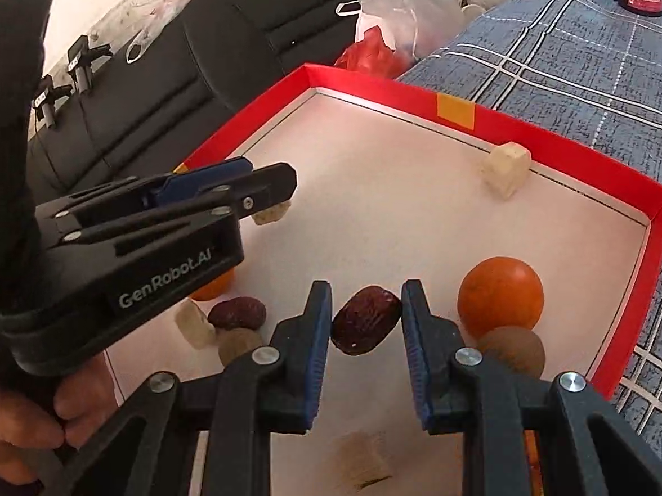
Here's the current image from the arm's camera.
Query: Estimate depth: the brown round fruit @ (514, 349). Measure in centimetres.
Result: 9.1
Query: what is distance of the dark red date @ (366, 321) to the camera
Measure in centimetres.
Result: 11.4
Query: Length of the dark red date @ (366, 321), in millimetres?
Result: 28
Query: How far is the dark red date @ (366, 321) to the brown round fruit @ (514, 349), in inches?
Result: 2.0
